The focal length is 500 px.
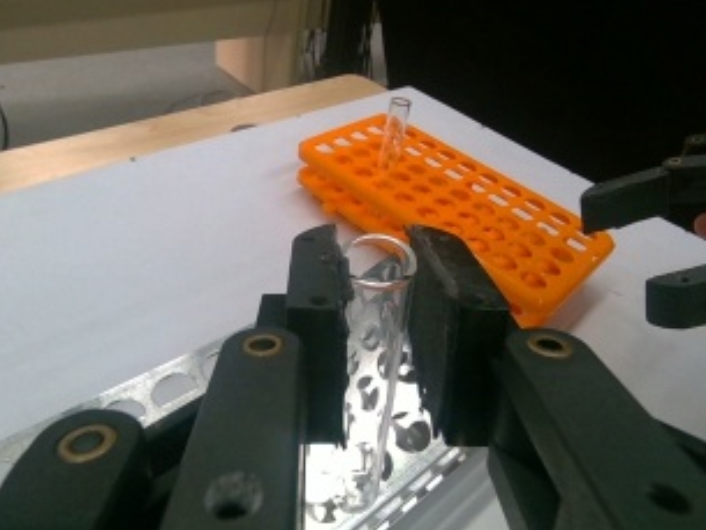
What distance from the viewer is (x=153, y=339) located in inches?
12.25

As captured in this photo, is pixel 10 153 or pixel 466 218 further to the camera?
pixel 10 153

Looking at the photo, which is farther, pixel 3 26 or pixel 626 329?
pixel 3 26

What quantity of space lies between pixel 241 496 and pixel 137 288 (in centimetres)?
32.4

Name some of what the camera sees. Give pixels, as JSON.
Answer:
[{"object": "clear glass test tube", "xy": [376, 332]}]

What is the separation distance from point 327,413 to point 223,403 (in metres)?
0.025

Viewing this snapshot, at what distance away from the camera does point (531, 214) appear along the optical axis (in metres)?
0.408

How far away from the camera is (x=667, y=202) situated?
24.8 centimetres

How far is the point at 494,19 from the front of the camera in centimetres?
117.8

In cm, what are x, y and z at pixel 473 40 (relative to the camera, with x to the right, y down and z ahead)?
(29.4, -55.3, 124.9)

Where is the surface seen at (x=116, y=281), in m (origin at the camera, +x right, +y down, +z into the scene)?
(-0.166, 0.011, 0.342)

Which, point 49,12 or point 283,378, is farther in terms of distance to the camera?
point 49,12

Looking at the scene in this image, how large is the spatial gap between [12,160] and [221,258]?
0.818 ft

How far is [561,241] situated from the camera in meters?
0.386

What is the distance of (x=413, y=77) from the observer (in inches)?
58.54

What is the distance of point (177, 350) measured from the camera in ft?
1.012

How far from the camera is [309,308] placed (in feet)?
0.259

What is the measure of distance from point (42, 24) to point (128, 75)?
83.2cm
